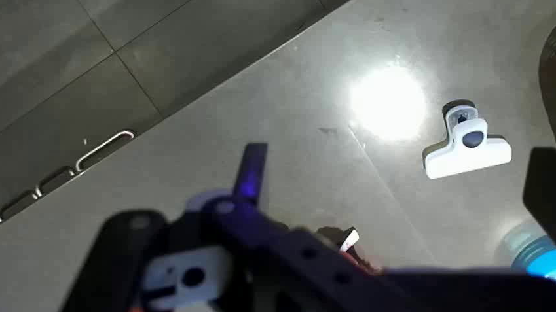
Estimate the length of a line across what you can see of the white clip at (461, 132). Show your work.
True size ~ 7.5 cm
Endpoints: (454, 100), (470, 171)
Size in the image = sqrt((470 - 454)**2 + (171 - 100)**2) = 73 px
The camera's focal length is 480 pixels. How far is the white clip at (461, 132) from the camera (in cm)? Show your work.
Depth = focal length * true size / size in the image = 480 * 7.5 / 73 = 49.3 cm
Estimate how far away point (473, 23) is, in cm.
48.5
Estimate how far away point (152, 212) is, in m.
0.112
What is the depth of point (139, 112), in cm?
147.7
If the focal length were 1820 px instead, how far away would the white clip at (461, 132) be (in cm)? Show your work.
Depth = focal length * true size / size in the image = 1820 * 7.5 / 73 = 187.0 cm
